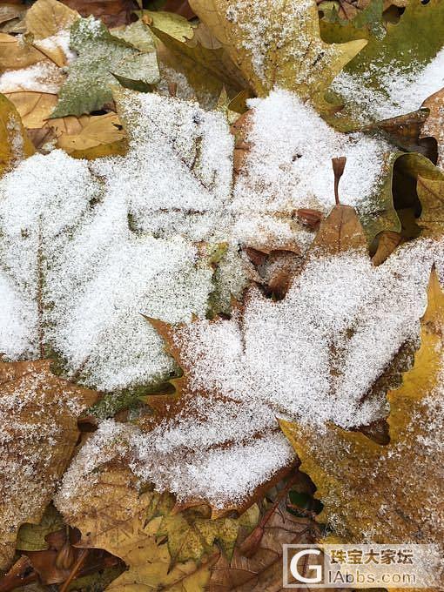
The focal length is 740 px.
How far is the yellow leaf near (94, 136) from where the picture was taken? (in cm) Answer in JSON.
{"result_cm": 36.3}
